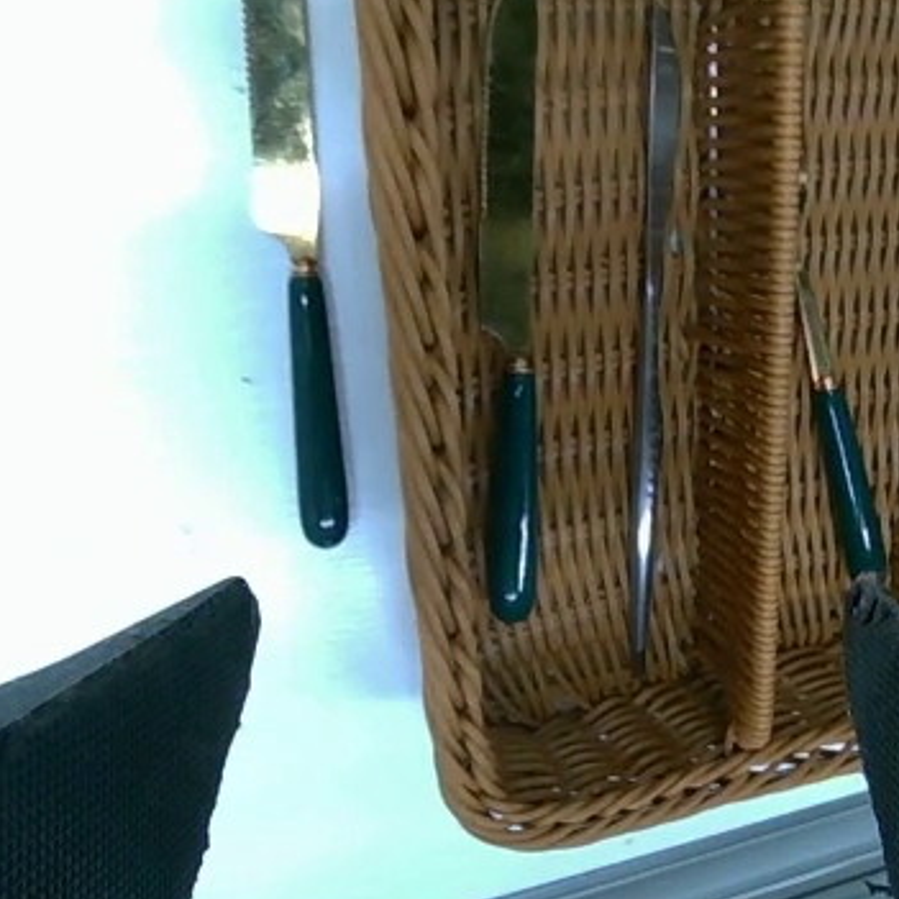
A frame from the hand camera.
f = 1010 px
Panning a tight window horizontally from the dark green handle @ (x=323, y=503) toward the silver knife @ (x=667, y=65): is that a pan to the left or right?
right
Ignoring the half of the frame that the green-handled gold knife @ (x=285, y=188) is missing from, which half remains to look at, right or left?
left
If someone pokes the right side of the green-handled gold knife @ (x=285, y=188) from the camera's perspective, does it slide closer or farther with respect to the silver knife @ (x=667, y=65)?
farther
